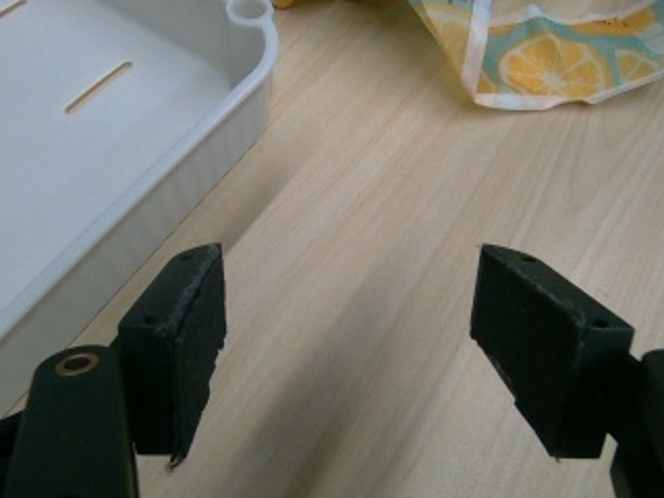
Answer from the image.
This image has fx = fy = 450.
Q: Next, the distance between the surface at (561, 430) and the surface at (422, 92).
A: Roughly 15.8 centimetres
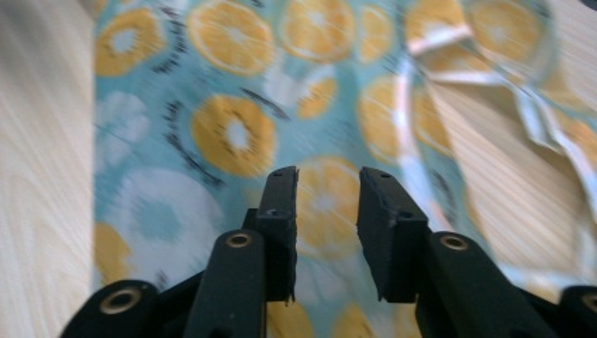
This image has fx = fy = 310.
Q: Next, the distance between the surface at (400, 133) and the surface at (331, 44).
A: Roughly 6.6 centimetres
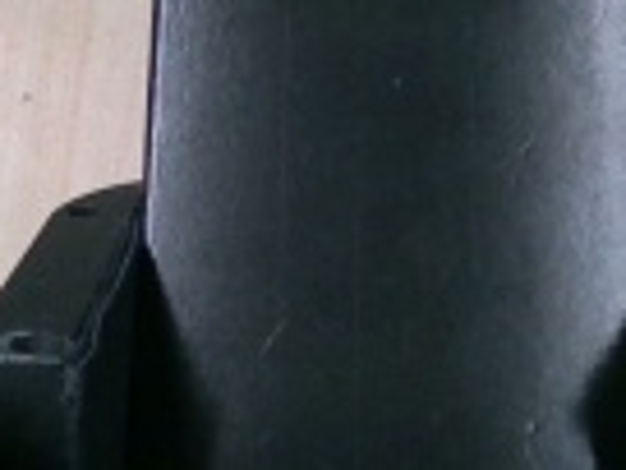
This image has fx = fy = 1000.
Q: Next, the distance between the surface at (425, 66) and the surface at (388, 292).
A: Roughly 2.1 centimetres
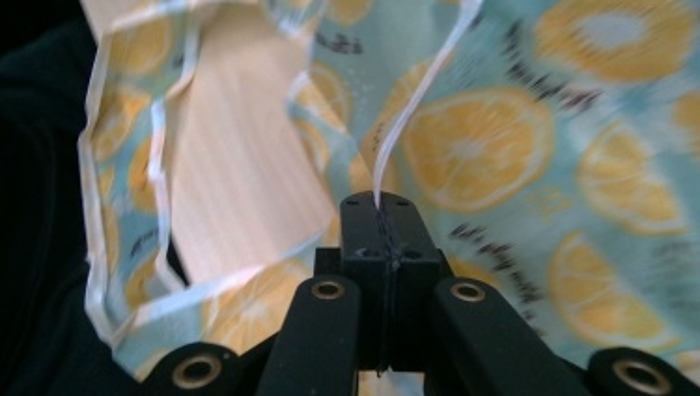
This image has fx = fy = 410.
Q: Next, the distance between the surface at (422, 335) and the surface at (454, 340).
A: Roughly 1.7 centimetres
